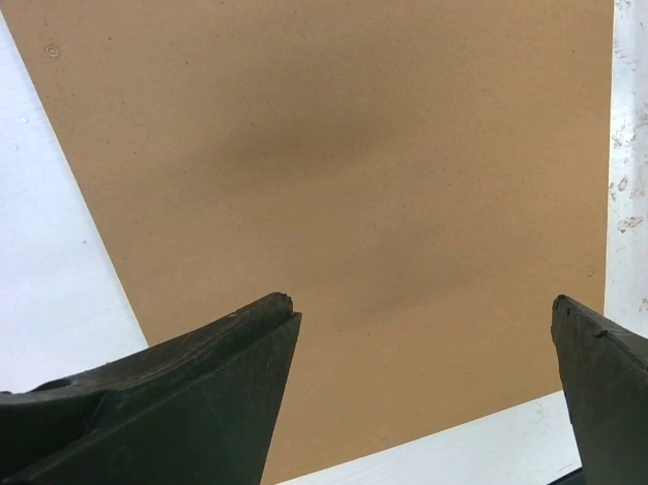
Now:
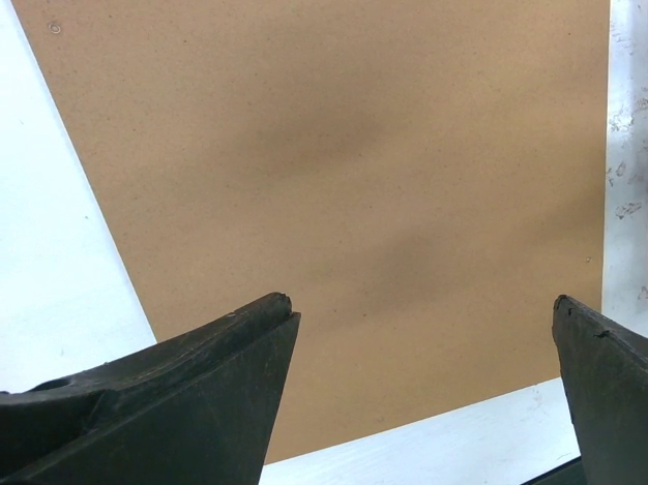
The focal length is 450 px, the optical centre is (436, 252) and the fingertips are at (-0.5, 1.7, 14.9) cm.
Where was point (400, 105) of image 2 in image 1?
[404, 125]
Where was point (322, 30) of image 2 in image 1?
[326, 50]
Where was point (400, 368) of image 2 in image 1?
[403, 385]
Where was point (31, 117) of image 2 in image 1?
[27, 141]
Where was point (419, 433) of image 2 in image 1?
[423, 449]
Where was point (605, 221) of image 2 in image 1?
[607, 235]
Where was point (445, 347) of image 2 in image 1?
[449, 364]
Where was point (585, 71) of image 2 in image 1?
[588, 88]
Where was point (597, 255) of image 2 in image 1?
[600, 269]
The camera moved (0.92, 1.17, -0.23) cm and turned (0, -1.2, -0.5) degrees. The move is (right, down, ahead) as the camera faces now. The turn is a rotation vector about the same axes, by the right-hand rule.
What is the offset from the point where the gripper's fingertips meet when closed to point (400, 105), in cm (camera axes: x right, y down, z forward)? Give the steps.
Same point in image 1: (404, 125)
Lens distortion: small
Corrected for the turn = (404, 125) rotated by (0, 1.2, 0.5) degrees = (415, 125)
Parallax in y = 125 - 105 = 20 px
Pixels from centre = 125 - 252 = -127 px
Depth = (focal length * move down - pixels from centre * move ahead) / parallax = (450 * 1.17 - (-127) * (-0.23)) / 20 = (526.5 - 29.21) / 20 = 497.29 / 20 = 24.9 cm
Right of the camera = (x - centre x) * depth / focal length = (400 - 436) * 24.9 / 450 = -2.0 cm
Down from the camera = (y - centre y) * depth / focal length = (105 - 252) * 24.9 / 450 = -8.1 cm
From the fingertips = (right, down, depth) - fingertips = (-2.0, -8.1, 24.9) - (-0.5, 1.7, 14.9) = (-1.5, -9.8, 10.0) cm
If I closed now, would that point be between the fingertips? no
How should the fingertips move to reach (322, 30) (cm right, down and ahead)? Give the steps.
Same point in image 1: (326, 50)
Lens distortion: small
Corrected for the turn = (326, 50) rotated by (0, 1.2, 0.5) degrees = (338, 50)
Parallax in y = 50 - 30 = 20 px
Pixels from centre = 50 - 252 = -202 px
Depth = (focal length * move down - pixels from centre * move ahead) / parallax = (450 * 1.17 - (-202) * (-0.23)) / 20 = (526.5 - 46.46) / 20 = 480.04 / 20 = 24.0 cm
Right of the camera ≈ -6.1 cm
Down from the camera ≈ -12.0 cm
From the fingertips = (right, down, depth) - fingertips = (-6.1, -12.0, 24.0) - (-0.5, 1.7, 14.9) = (-5.6, -13.7, 9.1) cm
If I closed now, would that point be between the fingertips? no
